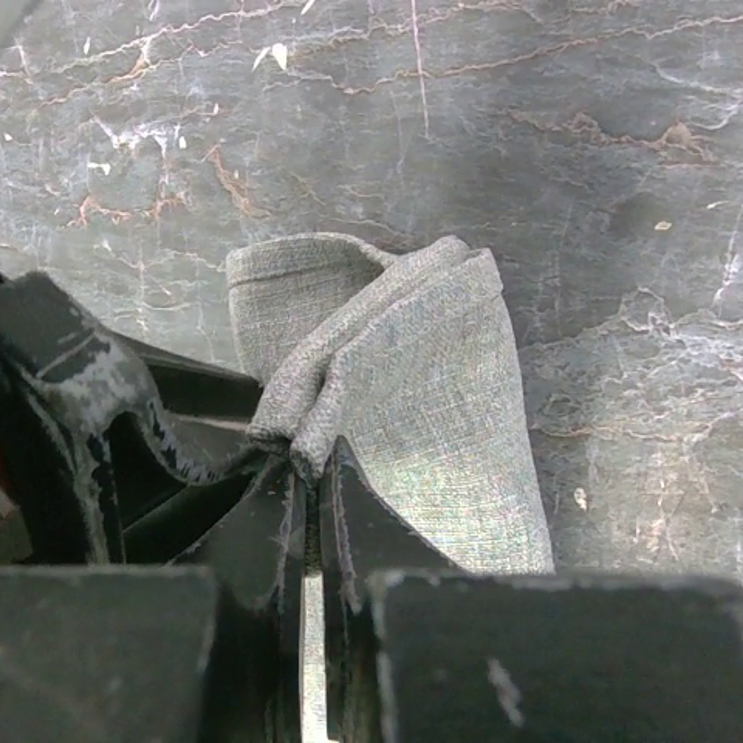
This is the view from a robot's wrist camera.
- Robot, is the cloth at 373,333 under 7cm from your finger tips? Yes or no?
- Yes
